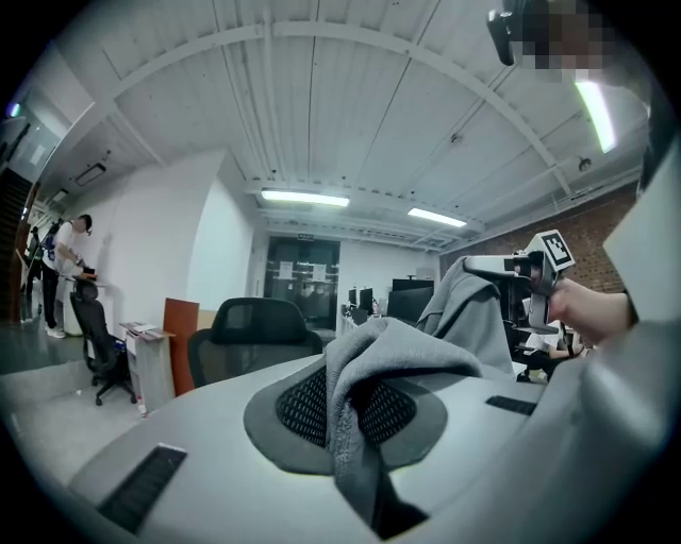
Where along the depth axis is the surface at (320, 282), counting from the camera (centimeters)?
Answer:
414.9 centimeters
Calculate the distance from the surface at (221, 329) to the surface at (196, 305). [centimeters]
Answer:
118.4 centimeters
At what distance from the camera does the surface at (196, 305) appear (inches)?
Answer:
47.1 inches
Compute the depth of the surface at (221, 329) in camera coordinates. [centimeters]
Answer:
46.7 centimeters
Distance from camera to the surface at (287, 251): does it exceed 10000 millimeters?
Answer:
No
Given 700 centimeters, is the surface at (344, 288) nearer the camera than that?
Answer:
Yes
